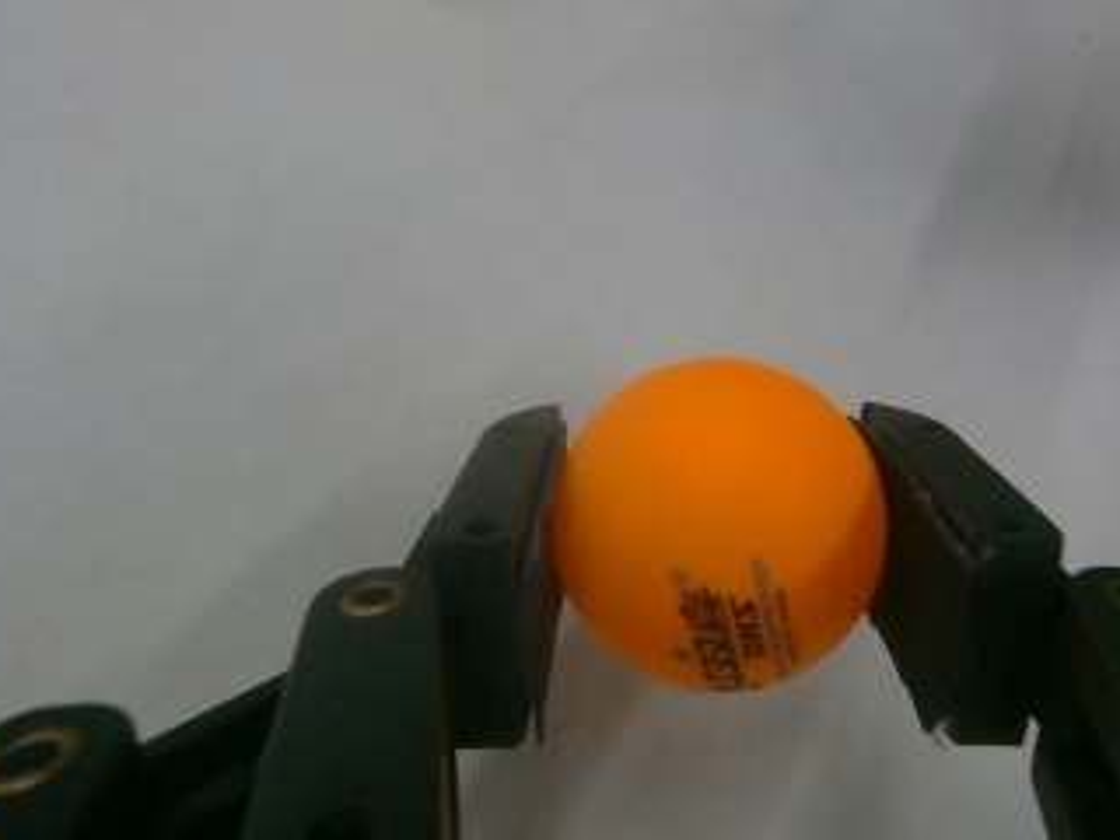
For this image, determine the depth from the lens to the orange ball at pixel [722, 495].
~6.7 cm.
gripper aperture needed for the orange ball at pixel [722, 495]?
~3.5 cm.
